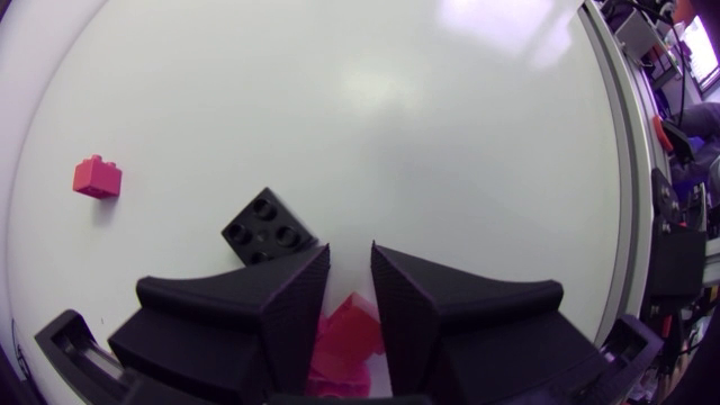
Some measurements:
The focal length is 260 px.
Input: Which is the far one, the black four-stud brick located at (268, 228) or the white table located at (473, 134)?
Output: The white table lies farther out.
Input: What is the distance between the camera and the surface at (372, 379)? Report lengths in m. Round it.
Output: Looks like 0.10 m.
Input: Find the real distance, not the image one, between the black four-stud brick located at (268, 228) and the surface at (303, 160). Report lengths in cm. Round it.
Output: Straight line: 4 cm.
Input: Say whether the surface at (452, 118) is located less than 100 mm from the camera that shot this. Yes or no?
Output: no
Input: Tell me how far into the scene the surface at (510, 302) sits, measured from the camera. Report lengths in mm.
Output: 40 mm.
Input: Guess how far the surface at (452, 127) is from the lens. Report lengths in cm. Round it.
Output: 13 cm or so.
